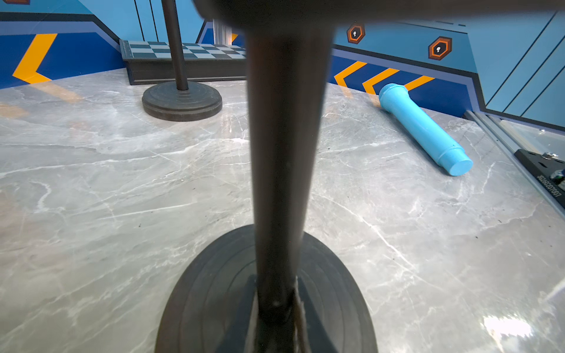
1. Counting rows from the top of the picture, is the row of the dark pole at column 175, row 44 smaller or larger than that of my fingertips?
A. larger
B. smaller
B. smaller
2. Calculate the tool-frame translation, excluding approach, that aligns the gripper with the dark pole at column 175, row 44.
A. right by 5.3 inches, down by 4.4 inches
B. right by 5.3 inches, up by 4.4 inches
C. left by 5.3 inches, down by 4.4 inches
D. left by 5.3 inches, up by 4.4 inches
D. left by 5.3 inches, up by 4.4 inches
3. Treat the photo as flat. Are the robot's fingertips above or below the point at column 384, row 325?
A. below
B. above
B. above
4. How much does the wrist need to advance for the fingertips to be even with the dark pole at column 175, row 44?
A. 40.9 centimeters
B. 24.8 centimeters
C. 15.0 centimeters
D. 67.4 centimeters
B. 24.8 centimeters
